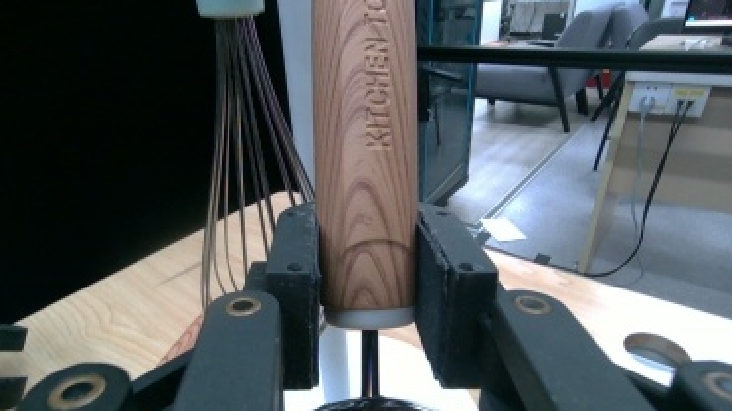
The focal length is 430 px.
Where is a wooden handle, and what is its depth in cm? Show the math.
Location: (365, 18)
Edge pixels: (315, 159), (416, 159)
Size in the image = 416 - 315 = 101 px
True size ≈ 2.2 cm
Distance from the camera = focal length × true size / size in the image = 430 × 2.2 / 101 = 9.4 cm
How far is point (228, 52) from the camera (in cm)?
14.9
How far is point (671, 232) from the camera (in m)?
1.764
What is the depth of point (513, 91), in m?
2.922
